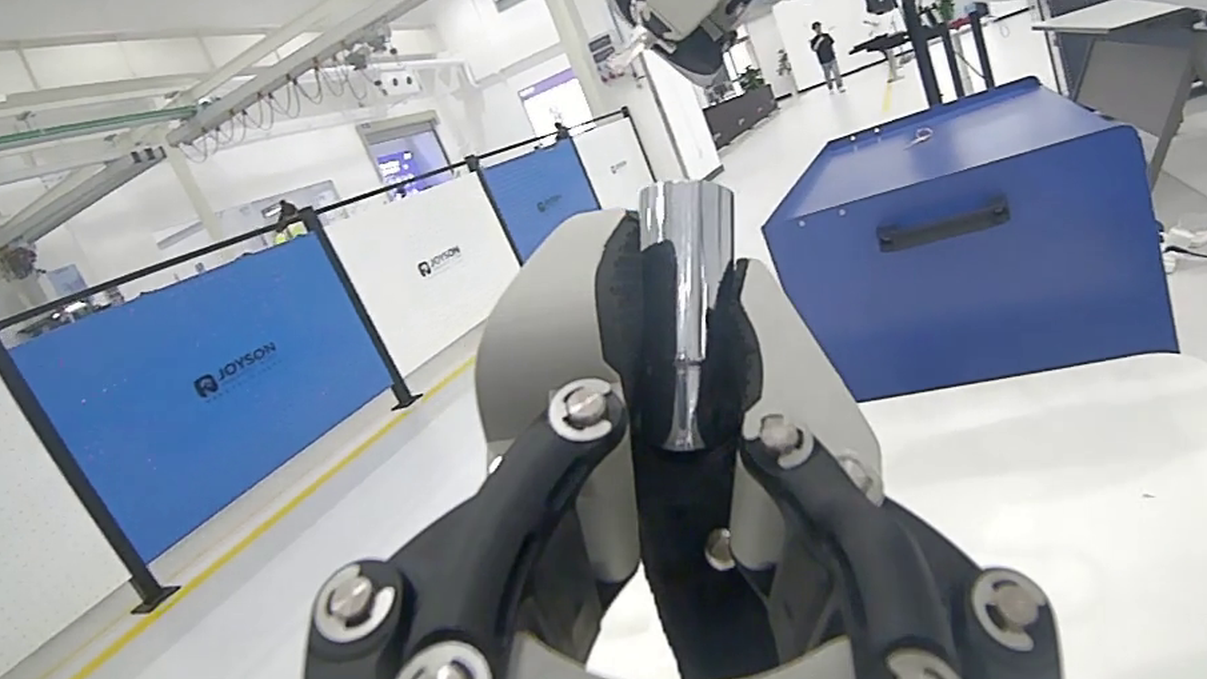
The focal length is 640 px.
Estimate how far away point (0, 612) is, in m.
1.907
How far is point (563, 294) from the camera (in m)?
0.107
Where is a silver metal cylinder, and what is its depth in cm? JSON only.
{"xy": [688, 215], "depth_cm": 12.3}
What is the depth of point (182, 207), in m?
5.503
